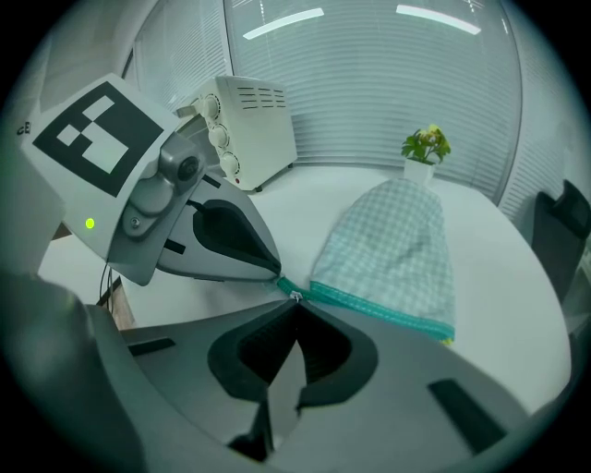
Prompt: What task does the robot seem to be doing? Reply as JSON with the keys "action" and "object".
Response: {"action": "pulling at the teal edge with the grippers, perhaps to work a zipper", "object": "checkered fabric item"}

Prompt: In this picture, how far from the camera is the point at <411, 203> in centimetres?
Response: The depth is 13.5 cm.

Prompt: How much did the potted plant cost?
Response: Can't tell from the photo.

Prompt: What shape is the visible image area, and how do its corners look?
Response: Rounded fisheye view with black corners.

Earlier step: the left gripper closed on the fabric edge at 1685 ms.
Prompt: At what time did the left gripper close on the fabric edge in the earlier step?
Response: It closed on the fabric edge at 1685 ms.

